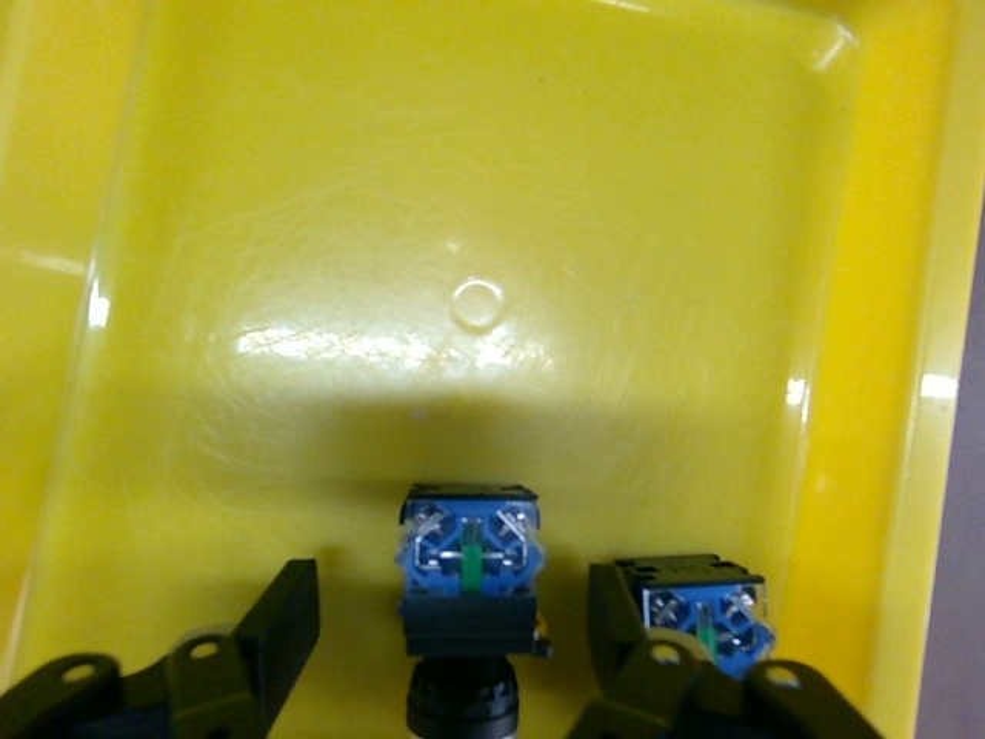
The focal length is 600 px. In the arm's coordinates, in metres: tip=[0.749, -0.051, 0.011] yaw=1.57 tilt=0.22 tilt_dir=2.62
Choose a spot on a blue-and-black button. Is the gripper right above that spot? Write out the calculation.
Blue-and-black button: at (470, 593)
Spot straight below the gripper: (457, 588)
Offset right in the image ≈ 0.002 m
Offset up in the image ≈ 0.004 m
Image right, in the arm's axes = (cos(yaw), sin(yaw)) = (cos(1.57), sin(1.57)) = (0.001, 1.000)
Image up, in the arm's axes = (-sin(yaw), cos(yaw)) = (-1.000, 0.001)
Move = offset right · image right + offset up · image up = 0.002 · (0.001, 1.000) + 0.004 · (-1.000, 0.001) = (-0.004, 0.002) m
New position = tip + move = (0.749, -0.051) + (-0.004, 0.002) = (0.745, -0.049) m
Length of the move = √((-0.004)² + 0.002²) = 0.004 m
Lined up (within 0.02 m)? 0.004 < 0.02, so yes
